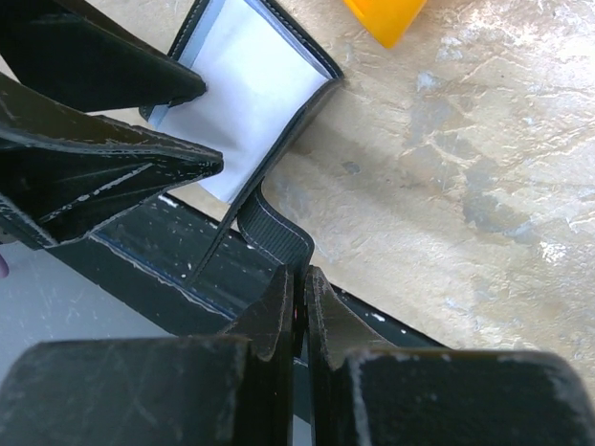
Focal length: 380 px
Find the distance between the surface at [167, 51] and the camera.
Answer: 21.8 centimeters
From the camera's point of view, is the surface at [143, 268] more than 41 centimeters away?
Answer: no
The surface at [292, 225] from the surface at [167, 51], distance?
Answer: 14.1 centimeters
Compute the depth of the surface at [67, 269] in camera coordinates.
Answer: 32.5 centimeters
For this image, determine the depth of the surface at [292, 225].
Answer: 15.0 centimeters
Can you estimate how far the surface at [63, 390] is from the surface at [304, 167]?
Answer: 18.4 centimeters
